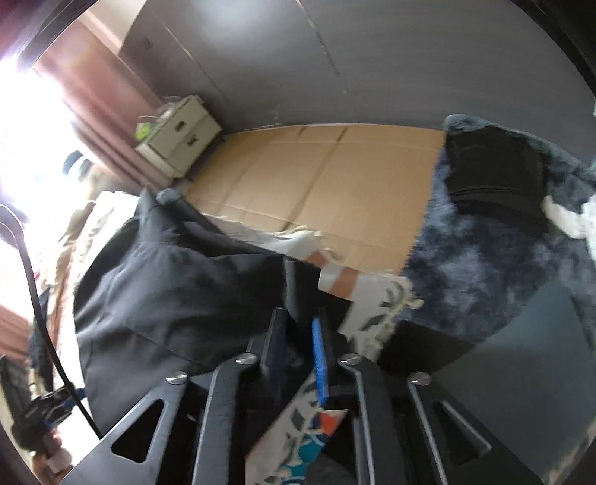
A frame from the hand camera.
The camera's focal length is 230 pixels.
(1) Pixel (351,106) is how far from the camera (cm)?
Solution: 78.1
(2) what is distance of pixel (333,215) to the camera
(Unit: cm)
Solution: 70.4
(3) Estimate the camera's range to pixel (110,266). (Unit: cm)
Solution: 22.6
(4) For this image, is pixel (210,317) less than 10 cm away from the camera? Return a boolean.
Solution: false
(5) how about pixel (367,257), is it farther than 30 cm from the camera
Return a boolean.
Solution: true
